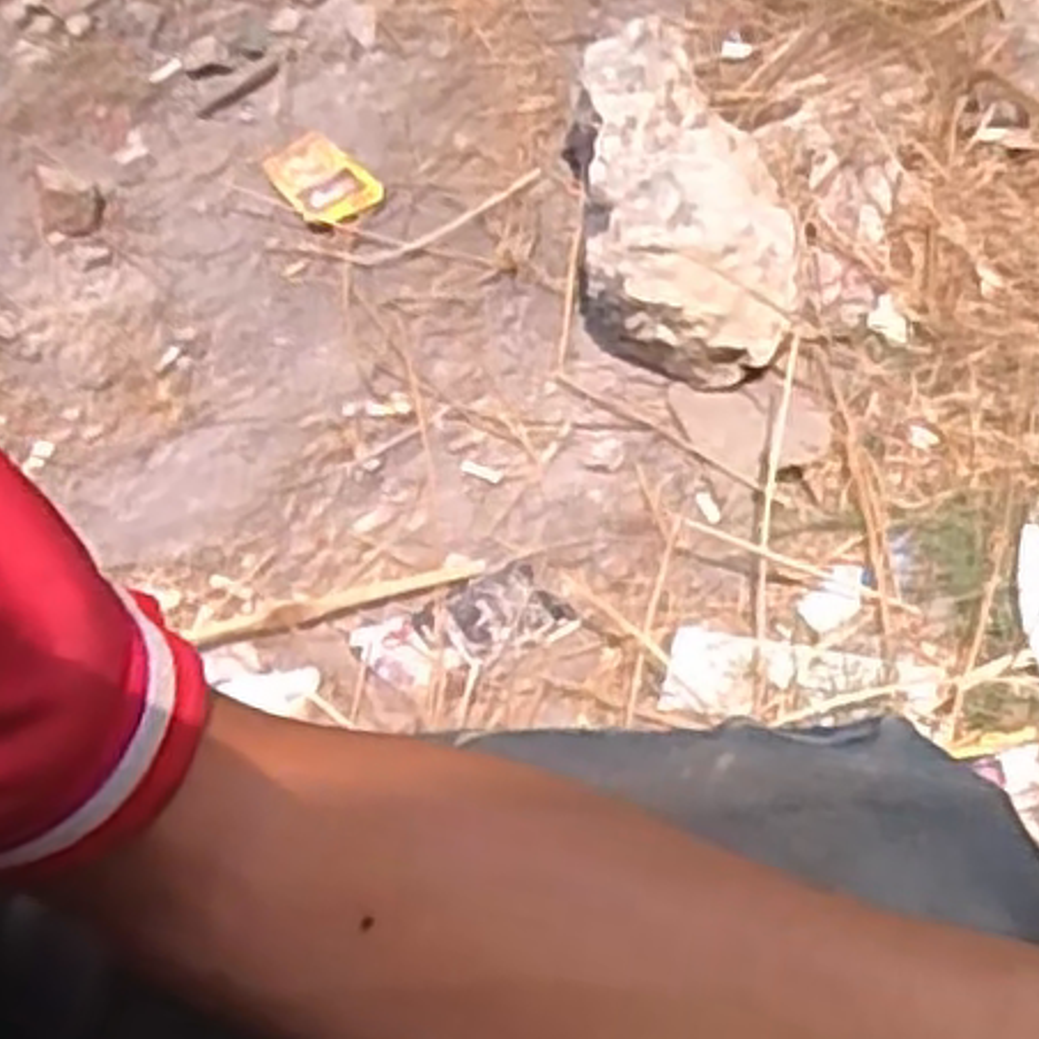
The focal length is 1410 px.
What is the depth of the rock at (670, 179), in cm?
108.9
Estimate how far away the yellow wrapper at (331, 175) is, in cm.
117.7
